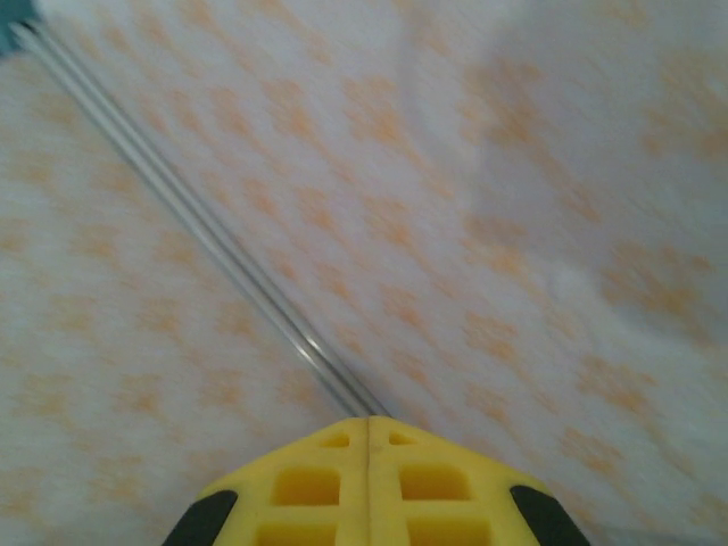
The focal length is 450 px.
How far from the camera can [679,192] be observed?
0.198 metres

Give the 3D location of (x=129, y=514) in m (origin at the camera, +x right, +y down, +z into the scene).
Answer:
(-0.257, 0.263, 0.472)

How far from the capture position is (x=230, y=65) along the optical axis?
14.61 inches

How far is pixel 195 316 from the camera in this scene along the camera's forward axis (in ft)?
1.855

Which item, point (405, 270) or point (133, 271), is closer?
point (405, 270)

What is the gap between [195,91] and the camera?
0.436 m

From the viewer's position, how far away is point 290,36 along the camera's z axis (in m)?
0.305

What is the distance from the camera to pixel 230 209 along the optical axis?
0.548 metres

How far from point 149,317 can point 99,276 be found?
0.078 meters

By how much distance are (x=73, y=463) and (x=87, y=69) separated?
0.494m

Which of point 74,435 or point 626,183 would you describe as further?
point 74,435

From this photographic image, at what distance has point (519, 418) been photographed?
39.2cm

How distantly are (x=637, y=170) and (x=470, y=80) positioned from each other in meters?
0.094

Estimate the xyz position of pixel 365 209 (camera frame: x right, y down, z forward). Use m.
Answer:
(-0.002, -0.049, 0.364)

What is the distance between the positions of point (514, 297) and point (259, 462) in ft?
0.864

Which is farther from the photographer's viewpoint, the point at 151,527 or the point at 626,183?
the point at 151,527

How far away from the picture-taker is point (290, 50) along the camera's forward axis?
0.313m

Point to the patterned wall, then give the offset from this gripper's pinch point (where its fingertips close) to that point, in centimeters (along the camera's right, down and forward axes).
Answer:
[513,171], offset (8.1, -9.0, 15.6)
